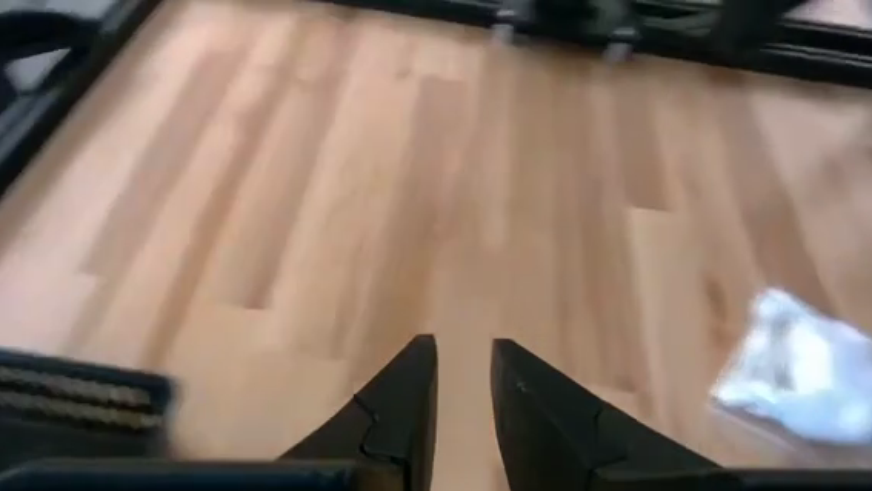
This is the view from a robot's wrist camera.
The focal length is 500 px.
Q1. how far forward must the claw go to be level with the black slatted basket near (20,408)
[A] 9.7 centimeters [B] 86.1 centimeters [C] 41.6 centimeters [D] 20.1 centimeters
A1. [A] 9.7 centimeters

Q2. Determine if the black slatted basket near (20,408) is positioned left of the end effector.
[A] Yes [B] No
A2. [A] Yes

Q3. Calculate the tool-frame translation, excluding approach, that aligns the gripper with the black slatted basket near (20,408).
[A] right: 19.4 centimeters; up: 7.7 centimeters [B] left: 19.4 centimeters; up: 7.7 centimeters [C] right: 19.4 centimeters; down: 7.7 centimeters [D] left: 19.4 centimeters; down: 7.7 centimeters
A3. [D] left: 19.4 centimeters; down: 7.7 centimeters

